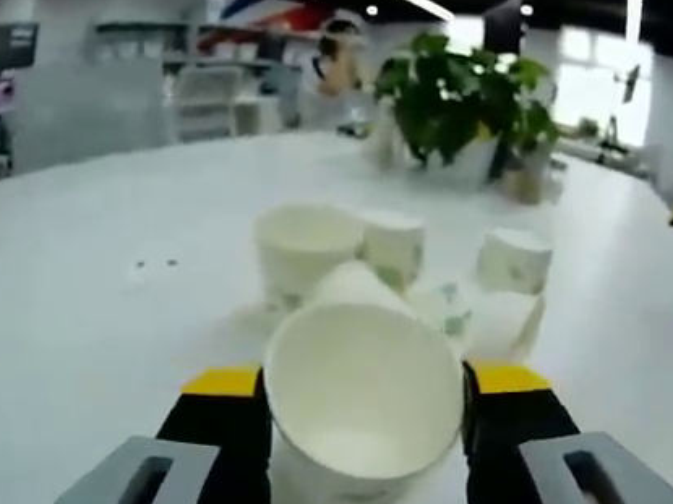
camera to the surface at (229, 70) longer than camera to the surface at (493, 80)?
yes
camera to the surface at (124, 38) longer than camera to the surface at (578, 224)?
yes
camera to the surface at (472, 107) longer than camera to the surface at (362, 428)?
yes
